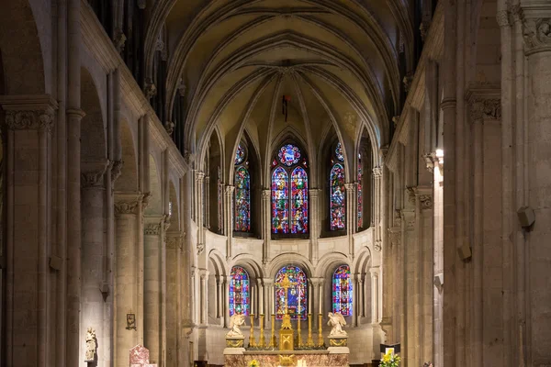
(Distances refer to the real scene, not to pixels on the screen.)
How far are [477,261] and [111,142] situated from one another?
36.4ft

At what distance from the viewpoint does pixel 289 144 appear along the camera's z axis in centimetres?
5731

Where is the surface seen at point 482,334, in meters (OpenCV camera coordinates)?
(4.10, 2.99, 22.12)

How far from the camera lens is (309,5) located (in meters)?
43.6

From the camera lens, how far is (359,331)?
5281cm

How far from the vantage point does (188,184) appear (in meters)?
45.6

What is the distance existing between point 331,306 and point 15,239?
35.0 meters

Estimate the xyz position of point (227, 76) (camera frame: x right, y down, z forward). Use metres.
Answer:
(-2.14, -4.75, 49.59)

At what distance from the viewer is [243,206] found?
5697 cm

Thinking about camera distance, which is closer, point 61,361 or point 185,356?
point 61,361

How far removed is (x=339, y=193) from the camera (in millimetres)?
56375

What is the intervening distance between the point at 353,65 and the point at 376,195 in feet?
21.2

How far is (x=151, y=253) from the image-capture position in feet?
127

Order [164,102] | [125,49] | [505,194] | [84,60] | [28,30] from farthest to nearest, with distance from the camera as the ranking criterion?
[164,102] > [125,49] > [84,60] > [28,30] > [505,194]

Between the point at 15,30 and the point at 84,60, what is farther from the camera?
the point at 84,60

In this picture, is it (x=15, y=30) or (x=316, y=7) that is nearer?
(x=15, y=30)

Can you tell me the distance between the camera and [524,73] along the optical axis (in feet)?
54.5

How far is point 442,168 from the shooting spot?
95.3 feet

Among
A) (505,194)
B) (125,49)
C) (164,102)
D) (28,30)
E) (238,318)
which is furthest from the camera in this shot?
(238,318)

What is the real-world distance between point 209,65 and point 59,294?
2383 cm

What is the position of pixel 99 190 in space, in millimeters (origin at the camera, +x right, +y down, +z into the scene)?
(-4533, 178, 28781)

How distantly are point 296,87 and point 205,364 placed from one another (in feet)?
44.7

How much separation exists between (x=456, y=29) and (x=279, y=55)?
26.0 m
